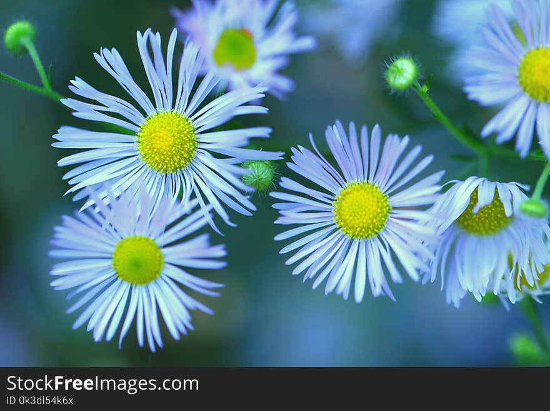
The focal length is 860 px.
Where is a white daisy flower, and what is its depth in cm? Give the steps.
Position in the image: (163, 134)
Edges: (64, 102), (279, 156)
Span in the image = sqrt((279 - 64)**2 + (156 - 102)**2) = 222 px
True span ~ 2.1 cm
Distance from the camera = focal length * true span / span in the image = 860 * 2.1 / 222 = 8.1 cm
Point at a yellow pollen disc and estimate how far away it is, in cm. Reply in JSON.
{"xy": [167, 142], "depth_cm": 8.3}
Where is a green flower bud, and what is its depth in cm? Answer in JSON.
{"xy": [401, 73], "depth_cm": 7.6}
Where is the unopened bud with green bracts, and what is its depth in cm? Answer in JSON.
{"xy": [259, 174], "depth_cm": 7.9}
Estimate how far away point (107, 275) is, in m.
0.083
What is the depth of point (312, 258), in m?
0.080
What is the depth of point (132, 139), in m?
0.085
